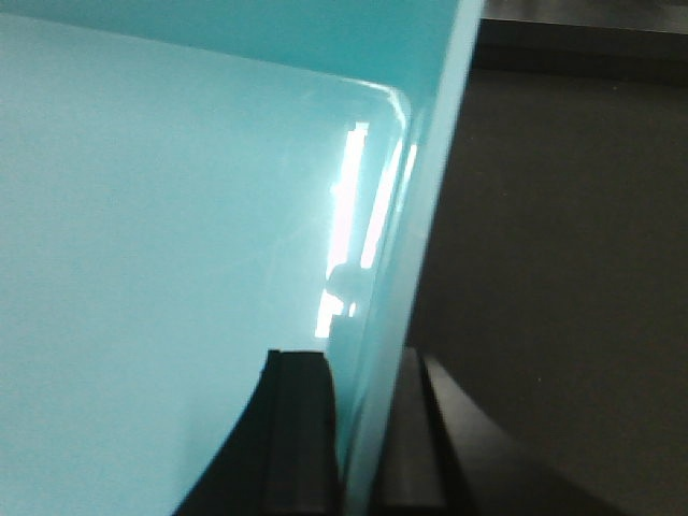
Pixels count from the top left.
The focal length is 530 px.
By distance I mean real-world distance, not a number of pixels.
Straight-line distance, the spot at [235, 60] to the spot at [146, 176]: 5.6 centimetres.
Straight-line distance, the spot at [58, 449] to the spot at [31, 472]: 1.0 centimetres.
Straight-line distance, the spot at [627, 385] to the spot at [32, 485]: 47.0 centimetres.
